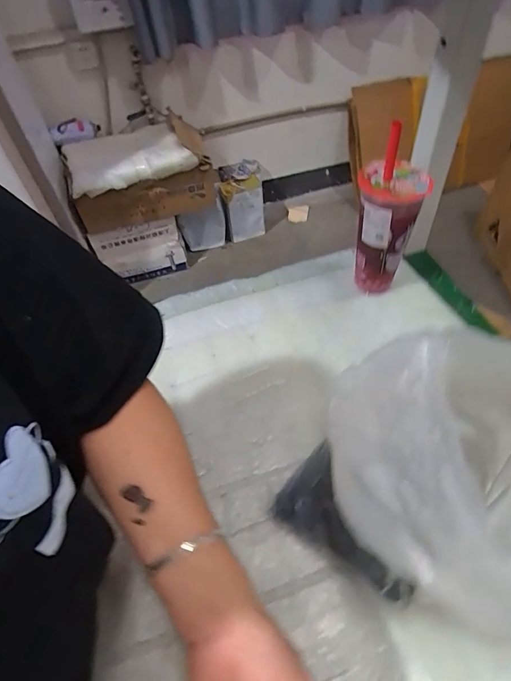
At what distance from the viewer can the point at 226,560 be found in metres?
0.30

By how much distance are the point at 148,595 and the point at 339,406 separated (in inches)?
10.78

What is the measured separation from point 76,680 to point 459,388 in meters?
0.42

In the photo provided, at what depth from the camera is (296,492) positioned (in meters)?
0.44

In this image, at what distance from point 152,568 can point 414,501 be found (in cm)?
18.4

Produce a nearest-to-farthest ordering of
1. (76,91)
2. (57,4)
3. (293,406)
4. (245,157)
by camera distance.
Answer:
(293,406), (57,4), (76,91), (245,157)

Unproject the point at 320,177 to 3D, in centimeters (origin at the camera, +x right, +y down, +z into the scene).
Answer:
(31.7, -79.5, 200.8)

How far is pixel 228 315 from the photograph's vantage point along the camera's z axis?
0.62 meters

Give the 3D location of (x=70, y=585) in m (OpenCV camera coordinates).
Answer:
(-0.177, 0.234, 0.419)

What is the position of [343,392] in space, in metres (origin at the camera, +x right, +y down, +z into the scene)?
(0.070, 0.040, 0.331)

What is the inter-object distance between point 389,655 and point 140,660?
221mm

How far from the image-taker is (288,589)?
416 mm

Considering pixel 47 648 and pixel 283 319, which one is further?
pixel 283 319

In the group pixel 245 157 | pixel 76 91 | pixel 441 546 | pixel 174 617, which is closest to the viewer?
pixel 441 546

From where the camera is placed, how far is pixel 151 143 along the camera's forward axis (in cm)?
148.4

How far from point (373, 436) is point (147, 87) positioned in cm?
158.8

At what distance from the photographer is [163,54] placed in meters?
1.33

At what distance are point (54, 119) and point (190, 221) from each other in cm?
62.0

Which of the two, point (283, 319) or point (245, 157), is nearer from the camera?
point (283, 319)

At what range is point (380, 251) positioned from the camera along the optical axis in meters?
0.56

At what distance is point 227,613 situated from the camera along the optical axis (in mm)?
280

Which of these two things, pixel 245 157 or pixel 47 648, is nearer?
pixel 47 648

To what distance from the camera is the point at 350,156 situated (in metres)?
1.88
